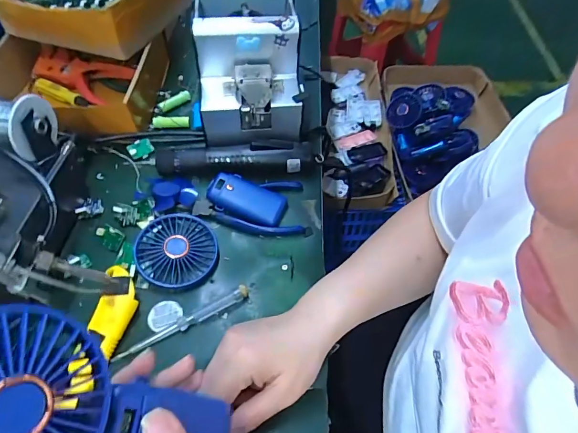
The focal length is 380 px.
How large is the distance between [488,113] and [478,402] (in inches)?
39.31

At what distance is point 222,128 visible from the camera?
471 millimetres

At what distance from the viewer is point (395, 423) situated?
1.351 feet

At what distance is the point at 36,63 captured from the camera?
0.58m

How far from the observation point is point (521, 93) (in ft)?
5.51

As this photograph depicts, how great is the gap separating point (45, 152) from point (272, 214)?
0.24 metres

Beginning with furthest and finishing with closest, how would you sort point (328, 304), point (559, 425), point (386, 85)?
point (386, 85)
point (328, 304)
point (559, 425)

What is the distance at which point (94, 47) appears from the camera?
512 mm

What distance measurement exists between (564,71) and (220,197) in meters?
1.92

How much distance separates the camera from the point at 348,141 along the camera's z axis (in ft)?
3.12

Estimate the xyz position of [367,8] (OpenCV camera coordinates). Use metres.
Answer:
(0.264, -0.697, 1.281)

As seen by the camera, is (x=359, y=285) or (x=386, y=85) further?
(x=386, y=85)

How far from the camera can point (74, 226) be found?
0.45 metres

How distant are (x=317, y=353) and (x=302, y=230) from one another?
0.512ft

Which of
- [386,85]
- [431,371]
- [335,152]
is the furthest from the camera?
[386,85]

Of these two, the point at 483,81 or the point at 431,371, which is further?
the point at 483,81

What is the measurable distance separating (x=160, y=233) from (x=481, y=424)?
1.120 feet

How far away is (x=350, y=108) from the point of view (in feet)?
3.37

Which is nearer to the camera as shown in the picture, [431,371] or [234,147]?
[431,371]

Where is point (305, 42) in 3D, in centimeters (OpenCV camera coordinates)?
(3.1, -32.5, 71.3)

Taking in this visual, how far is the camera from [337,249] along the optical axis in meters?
1.00

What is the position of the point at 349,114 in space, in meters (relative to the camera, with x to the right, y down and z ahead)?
(0.161, -0.273, 1.017)

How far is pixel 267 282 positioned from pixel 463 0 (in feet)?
4.55
